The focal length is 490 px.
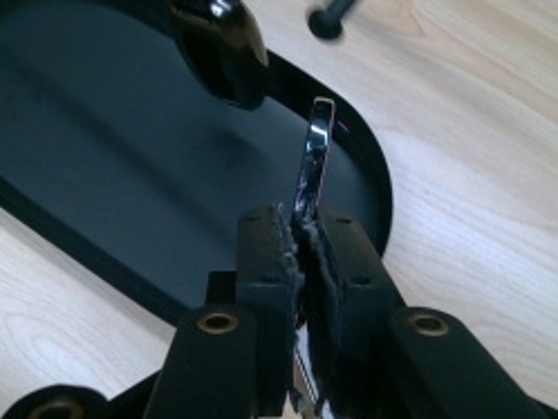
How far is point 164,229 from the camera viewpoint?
284mm

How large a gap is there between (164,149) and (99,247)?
7.0cm

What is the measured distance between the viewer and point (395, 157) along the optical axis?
11.64 inches

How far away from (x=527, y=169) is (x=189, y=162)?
0.20 m

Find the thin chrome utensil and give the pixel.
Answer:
(314, 164)

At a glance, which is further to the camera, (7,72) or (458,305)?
(7,72)

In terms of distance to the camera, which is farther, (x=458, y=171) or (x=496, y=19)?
(x=496, y=19)

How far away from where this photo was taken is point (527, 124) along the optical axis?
0.30m

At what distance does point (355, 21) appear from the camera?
12.38 inches

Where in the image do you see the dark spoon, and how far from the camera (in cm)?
(222,36), 19.6 cm

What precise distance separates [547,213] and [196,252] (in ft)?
0.67

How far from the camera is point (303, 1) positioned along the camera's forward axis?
1.042 ft

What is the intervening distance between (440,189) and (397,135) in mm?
41

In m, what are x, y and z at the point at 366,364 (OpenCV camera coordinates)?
(0.014, 0.025, 0.078)

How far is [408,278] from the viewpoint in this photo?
0.919ft

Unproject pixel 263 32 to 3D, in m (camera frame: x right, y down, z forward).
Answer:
(-0.010, -0.112, 0.313)

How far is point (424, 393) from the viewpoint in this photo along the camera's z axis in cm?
6.0

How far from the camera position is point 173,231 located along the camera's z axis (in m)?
0.28
